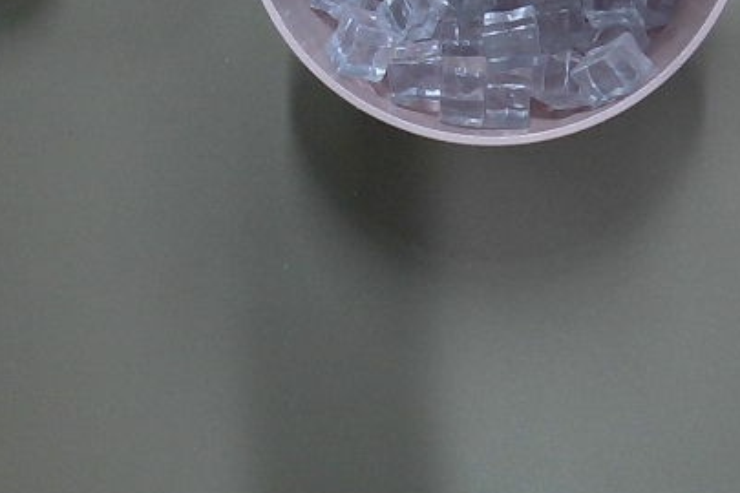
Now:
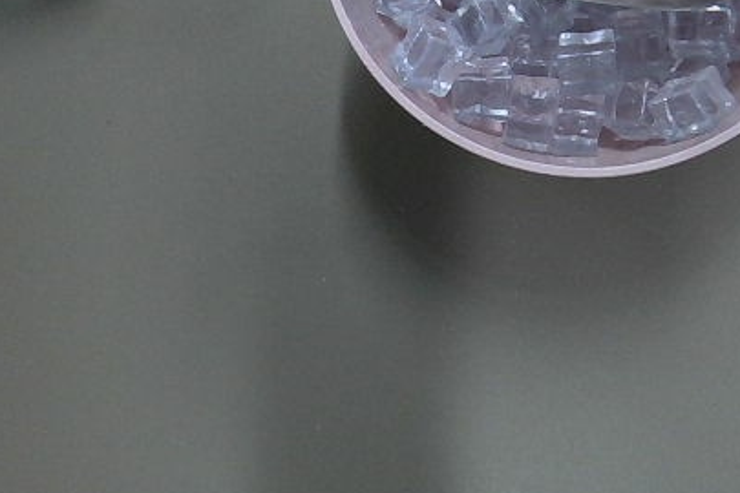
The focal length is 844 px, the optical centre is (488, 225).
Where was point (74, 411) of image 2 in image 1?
[59, 410]
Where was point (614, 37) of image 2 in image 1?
[535, 12]
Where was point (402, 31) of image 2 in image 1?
[335, 23]
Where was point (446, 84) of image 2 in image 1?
[381, 70]
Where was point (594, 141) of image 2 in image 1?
[526, 113]
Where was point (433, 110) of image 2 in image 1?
[371, 95]
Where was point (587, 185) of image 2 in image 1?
[529, 156]
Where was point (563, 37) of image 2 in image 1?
[487, 17]
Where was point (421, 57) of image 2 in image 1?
[352, 45]
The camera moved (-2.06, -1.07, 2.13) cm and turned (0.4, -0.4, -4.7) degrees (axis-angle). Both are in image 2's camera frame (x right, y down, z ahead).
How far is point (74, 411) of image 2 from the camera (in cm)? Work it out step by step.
Same point in image 1: (59, 410)
Lens distortion: small
With the camera's turn undone = (59, 410) rotated by (-0.4, 0.4, 4.7) degrees = (52, 380)
Shift in y = 380 - 411 = -31 px
Pixels from centre = 380 - 225 = 155 px
Depth = (focal length * move down - pixels from centre * move ahead) / shift = (844 * (-1.07) - 155 * 2.13) / (-31) = (-903.08 - 330.15) / (-31) = -1233.23 / (-31) = 39.8 cm
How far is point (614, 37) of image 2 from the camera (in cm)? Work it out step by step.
Same point in image 1: (535, 12)
Lens distortion: small
With the camera's turn undone = (535, 12) rotated by (-0.4, 0.4, 4.7) degrees = (558, 23)
Shift in x = 558 - 614 = -56 px
Pixels from centre = 558 - 488 = 70 px
Depth = (focal length * move right - pixels from centre * move ahead) / shift = (844 * (-2.06) - 70 * 2.13) / (-56) = (-1738.64 - 149.1) / (-56) = -1887.74 / (-56) = 33.7 cm
